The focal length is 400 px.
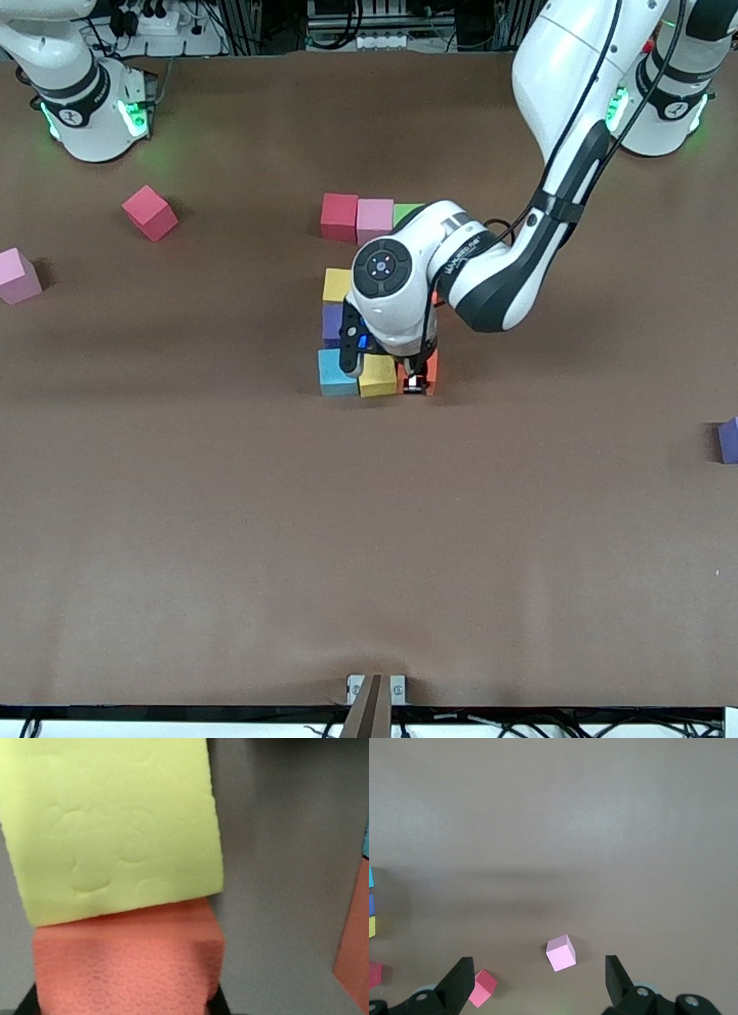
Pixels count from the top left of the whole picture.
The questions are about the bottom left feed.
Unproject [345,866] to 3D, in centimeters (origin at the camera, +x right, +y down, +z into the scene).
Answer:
(7.3, -0.5, 18.6)

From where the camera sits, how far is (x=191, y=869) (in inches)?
4.67

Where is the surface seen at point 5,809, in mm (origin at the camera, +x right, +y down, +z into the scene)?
(-51, -19, 107)

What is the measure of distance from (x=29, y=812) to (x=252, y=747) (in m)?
0.10

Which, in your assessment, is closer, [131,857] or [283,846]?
[131,857]

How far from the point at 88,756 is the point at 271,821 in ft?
0.31

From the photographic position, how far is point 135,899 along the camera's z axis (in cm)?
12.0

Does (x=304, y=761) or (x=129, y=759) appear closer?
(x=129, y=759)

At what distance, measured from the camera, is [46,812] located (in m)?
0.11

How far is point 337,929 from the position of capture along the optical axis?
19.8cm

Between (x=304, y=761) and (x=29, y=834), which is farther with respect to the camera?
(x=304, y=761)

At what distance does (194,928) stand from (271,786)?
0.08 metres

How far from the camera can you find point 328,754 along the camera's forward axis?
16.6 centimetres

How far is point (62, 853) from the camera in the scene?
0.11 metres

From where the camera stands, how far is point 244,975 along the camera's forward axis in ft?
0.67

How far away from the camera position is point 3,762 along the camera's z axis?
0.10 meters

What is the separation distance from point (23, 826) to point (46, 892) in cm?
2.1

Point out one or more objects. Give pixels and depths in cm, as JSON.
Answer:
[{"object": "orange block", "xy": [126, 1005], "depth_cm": 12.8}]
